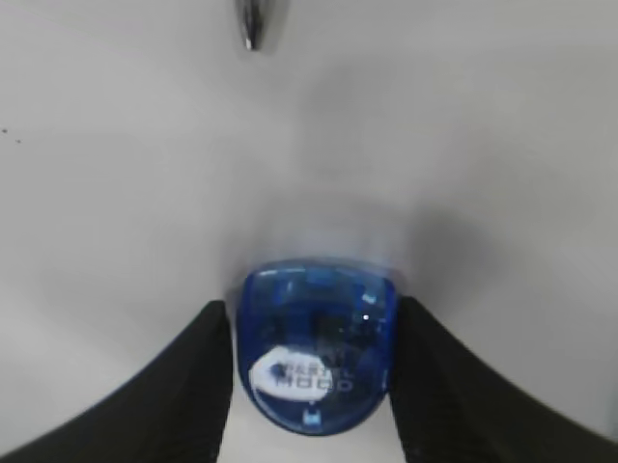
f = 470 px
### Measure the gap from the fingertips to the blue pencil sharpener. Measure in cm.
1.7

